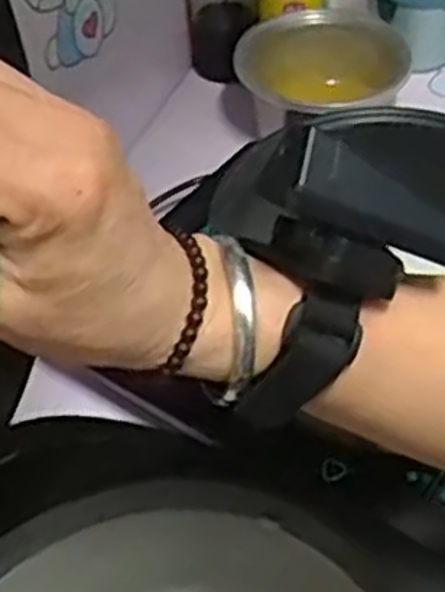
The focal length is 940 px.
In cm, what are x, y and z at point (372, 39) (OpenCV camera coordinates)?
(14.1, -24.4, 86.3)

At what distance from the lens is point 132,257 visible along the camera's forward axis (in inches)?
11.20

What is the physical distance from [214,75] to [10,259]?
28.05 inches

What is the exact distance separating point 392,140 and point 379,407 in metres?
0.358

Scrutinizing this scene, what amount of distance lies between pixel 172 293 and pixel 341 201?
0.203 ft

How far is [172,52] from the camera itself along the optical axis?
3.024 feet

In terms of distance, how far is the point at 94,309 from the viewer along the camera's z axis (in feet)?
0.937

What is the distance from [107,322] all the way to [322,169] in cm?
8.3

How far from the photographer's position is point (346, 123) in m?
0.660

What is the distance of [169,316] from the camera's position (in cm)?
30.3

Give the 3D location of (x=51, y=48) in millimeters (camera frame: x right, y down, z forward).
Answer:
(-131, -191, 721)

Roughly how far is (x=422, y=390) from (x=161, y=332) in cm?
10.2

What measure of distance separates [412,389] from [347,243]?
6.8 centimetres

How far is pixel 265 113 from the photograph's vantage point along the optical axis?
85.1cm

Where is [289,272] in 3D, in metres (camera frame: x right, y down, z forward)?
(0.023, -0.008, 0.320)

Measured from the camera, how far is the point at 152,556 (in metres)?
0.545

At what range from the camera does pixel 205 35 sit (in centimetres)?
93.9

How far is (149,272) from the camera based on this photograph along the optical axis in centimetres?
29.5
